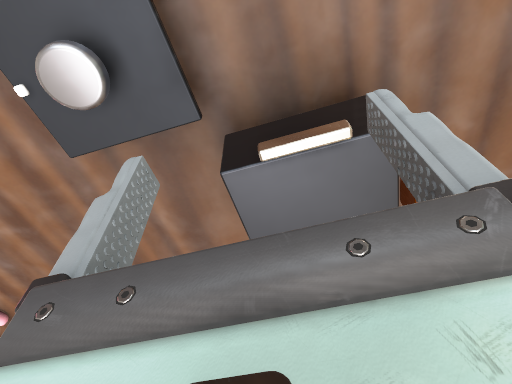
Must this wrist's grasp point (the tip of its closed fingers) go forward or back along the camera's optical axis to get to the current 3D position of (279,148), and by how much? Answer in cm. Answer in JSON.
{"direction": "forward", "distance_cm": 2.4}

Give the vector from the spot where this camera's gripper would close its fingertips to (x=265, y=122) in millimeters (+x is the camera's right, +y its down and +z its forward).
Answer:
(10, -37, 118)

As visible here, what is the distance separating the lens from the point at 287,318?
2.05 inches

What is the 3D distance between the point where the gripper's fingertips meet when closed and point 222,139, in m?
0.13

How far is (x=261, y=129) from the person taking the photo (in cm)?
24.0

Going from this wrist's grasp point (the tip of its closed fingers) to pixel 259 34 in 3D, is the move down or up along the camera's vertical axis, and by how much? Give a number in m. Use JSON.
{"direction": "up", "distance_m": 0.093}

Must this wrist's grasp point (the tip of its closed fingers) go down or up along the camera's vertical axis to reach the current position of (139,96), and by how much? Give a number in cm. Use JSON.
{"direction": "up", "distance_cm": 4.6}

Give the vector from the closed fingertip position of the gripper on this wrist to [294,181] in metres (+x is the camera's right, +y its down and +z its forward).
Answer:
(0.028, 0.017, 0.062)

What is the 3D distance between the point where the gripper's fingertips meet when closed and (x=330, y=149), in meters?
0.07

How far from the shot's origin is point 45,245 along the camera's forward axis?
1.176ft

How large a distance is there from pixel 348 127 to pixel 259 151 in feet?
0.17

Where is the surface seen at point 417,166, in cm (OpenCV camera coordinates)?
(5.3, -0.8, 9.8)

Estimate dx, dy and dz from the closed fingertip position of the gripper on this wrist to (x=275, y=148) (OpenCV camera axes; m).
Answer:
(0.012, -0.001, 0.024)

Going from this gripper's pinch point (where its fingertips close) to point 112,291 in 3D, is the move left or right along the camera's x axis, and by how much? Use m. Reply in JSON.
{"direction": "left", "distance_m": 0.031}

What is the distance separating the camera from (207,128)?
0.27 m

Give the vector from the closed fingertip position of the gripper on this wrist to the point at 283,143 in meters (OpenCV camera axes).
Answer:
(0.017, -0.004, 0.024)

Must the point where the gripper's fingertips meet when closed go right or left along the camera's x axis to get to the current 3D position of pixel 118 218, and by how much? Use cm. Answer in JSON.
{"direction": "left", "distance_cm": 5.4}

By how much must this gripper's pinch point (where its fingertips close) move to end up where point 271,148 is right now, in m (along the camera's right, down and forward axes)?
(0.010, -0.001, 0.024)
